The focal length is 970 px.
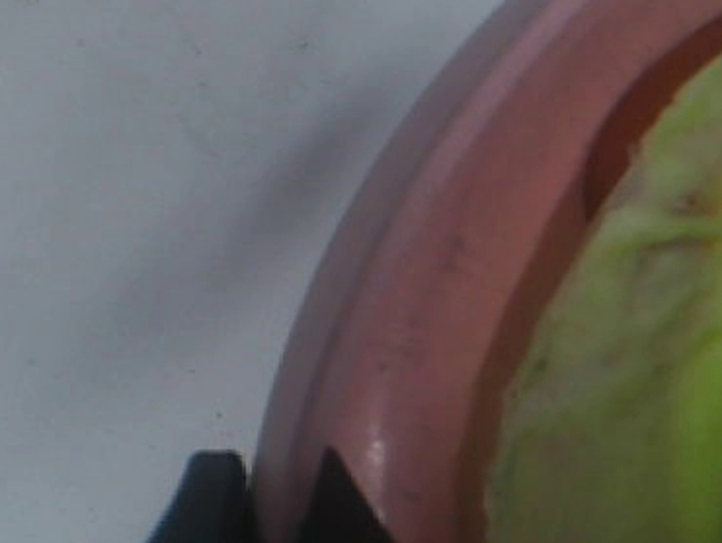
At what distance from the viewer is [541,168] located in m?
0.130

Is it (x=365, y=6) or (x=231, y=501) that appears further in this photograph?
(x=365, y=6)

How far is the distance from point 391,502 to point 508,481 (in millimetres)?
16

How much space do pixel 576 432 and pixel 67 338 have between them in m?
0.150

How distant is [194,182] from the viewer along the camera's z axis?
0.834ft

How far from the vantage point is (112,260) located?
0.245m

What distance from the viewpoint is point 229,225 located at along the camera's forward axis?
0.261 m

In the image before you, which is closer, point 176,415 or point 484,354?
point 484,354

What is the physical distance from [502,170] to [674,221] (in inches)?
0.86

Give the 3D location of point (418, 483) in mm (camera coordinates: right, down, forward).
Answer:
(8, 28, 131)

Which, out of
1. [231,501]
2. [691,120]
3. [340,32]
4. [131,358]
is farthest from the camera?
[340,32]

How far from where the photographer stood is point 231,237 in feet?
0.858

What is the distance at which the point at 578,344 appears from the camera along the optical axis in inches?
5.13

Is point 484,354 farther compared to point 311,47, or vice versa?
point 311,47

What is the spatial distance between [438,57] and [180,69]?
81 mm

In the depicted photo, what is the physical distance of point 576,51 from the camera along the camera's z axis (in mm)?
129

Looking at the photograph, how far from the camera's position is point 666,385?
130 millimetres

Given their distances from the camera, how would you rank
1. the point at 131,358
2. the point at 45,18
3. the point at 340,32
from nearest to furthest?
the point at 45,18 < the point at 131,358 < the point at 340,32

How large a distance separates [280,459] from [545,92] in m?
0.058

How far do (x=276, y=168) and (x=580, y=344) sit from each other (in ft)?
0.493

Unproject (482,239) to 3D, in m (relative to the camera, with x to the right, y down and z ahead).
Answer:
(0.016, -0.004, 0.130)

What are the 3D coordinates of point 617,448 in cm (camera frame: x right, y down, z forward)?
(3.3, 2.3, 13.1)

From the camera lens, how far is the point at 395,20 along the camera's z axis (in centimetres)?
28.0
